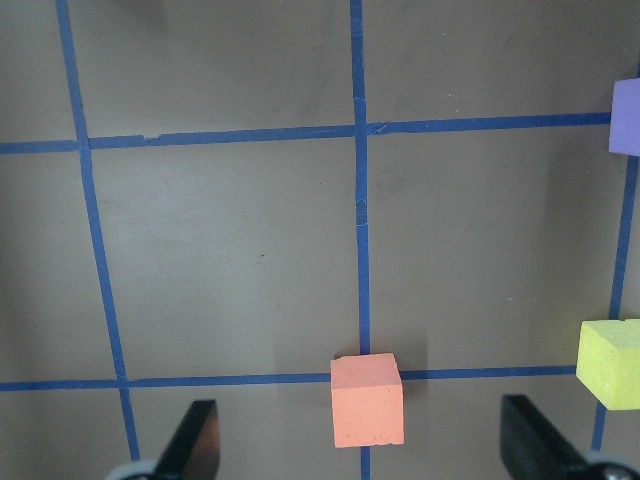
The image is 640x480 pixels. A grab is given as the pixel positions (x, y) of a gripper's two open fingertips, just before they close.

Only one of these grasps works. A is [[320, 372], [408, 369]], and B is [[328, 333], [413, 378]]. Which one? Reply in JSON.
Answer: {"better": "A", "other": "slips"}

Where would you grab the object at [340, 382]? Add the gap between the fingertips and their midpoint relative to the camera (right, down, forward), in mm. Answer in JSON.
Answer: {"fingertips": [[321, 399], [409, 394]], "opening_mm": 81, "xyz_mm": [41, 144, 431]}

